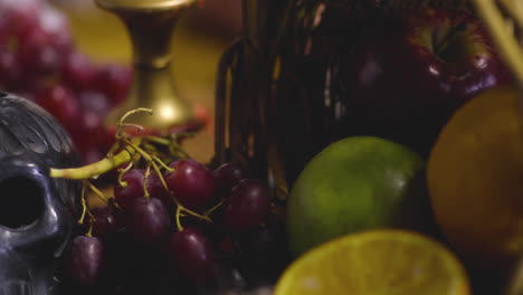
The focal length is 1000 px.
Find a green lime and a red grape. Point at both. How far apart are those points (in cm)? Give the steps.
Green lime: pixel (357, 192), depth ≈ 39.4 cm
Red grape: pixel (192, 254), depth ≈ 38.3 cm
Gap across the image ≈ 6.8 cm
Depth gap = 39.4 - 38.3 = 1.1 cm
Straight-line distance = √(gap across the image² + depth gap²) = √(6.8² + 1.1²) = 6.9 cm
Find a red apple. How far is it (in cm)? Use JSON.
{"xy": [417, 74], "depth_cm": 42.8}
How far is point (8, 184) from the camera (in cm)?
38.1
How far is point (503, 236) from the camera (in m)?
0.342
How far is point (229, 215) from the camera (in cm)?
40.1
